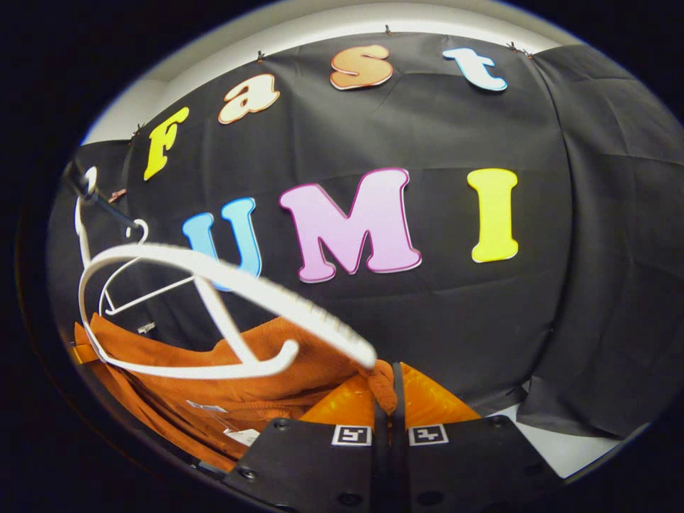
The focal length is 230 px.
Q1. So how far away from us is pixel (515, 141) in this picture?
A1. Maybe 44.3 cm.

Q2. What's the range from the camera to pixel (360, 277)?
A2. It's 63.7 cm away.

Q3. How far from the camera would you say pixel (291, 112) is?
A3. It's roughly 55.4 cm from the lens.

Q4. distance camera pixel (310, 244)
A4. Close to 64.3 cm.

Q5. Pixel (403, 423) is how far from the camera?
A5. Around 6.6 cm.

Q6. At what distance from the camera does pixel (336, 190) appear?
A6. Somewhere near 59.3 cm.

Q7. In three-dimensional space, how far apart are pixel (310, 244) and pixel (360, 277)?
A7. Best guess: 18.0 cm.

